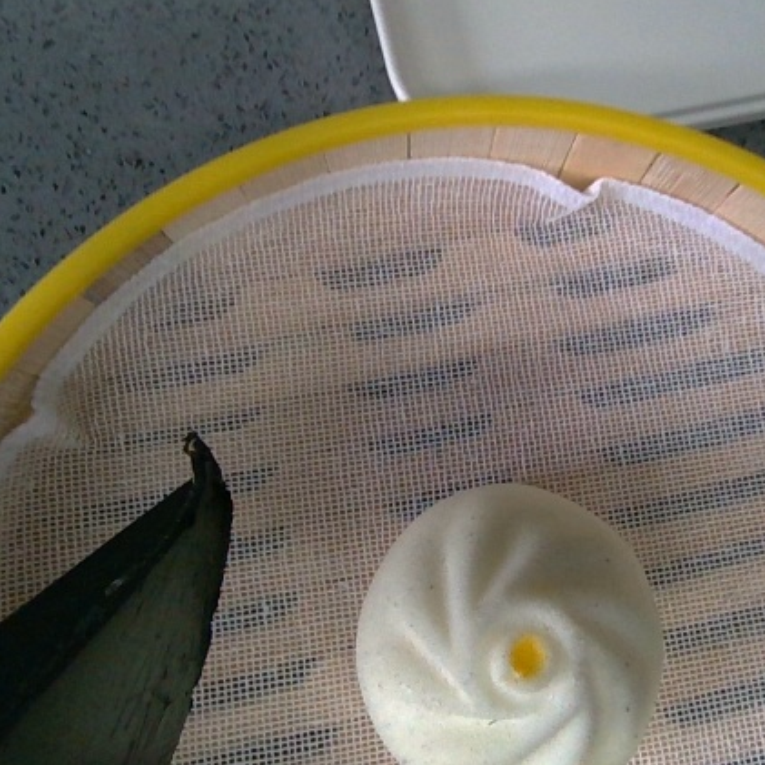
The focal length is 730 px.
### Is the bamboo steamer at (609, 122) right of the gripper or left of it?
right

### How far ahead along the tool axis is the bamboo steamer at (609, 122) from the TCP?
2.7 in

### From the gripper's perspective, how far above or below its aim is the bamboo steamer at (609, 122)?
1.4 in up

